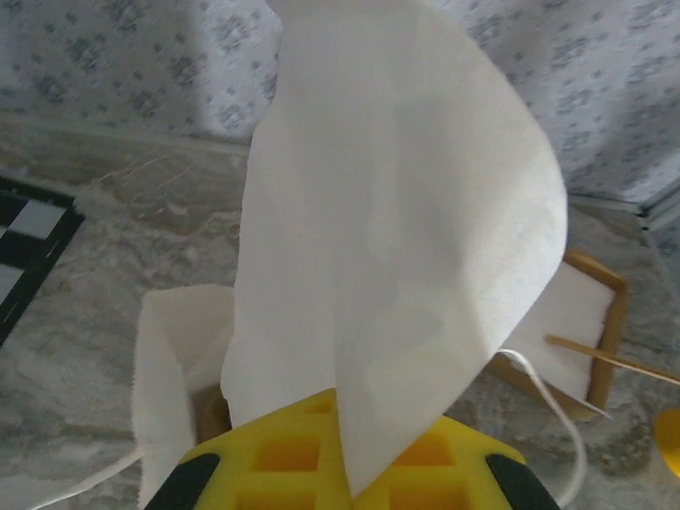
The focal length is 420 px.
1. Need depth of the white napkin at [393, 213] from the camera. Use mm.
75mm
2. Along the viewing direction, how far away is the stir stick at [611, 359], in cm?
52.0cm
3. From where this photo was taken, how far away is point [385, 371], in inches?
2.4in
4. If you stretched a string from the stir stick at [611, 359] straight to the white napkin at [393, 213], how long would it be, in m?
0.569m
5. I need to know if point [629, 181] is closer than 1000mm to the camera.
yes
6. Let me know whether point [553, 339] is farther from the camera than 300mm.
yes
